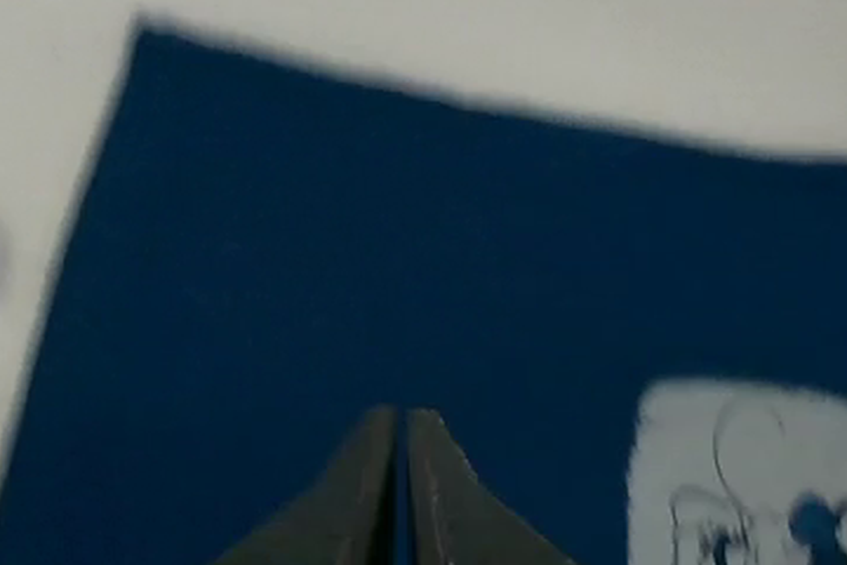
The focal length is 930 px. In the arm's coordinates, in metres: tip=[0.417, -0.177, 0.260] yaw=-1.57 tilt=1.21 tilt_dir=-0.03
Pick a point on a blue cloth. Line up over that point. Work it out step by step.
Blue cloth: at (304, 248)
Where the gripper would land: (370, 552)
Gap right in the picture ≈ -0.031 m
Gap up in the picture ≈ 0.136 m
Picture right, in the arm's axes = (cos(yaw), sin(yaw)) = (cos(-1.57), sin(-1.57)) = (0.001, -1.000)
Picture up, in the arm's axes = (-sin(yaw), cos(yaw)) = (1.000, 0.001)
Move = gap right × picture right + gap up × picture up = -0.031 × (0.001, -1.000) + 0.136 × (1.000, 0.001) = (0.136, 0.031) m
Goal = tip + move = (0.417, -0.177) + (0.136, 0.031) = (0.553, -0.146) m
Length of the move = √(0.136² + 0.031²) = 0.139 m
Lined up already (within 0.02 m)? 0.139 ≥ 0.02, so no
